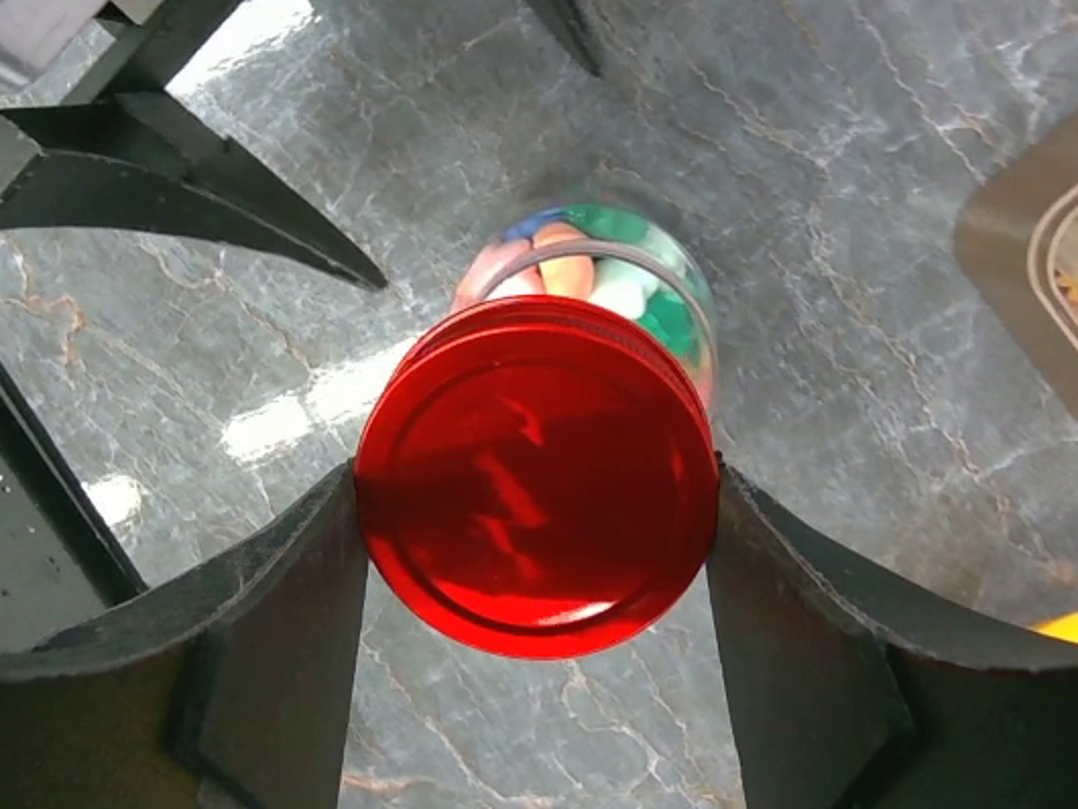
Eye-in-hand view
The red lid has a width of 0.060 meters.
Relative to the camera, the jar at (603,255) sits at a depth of 0.230 meters.
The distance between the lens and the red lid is 0.132 meters.
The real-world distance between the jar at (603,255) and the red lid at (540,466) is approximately 0.111 meters.
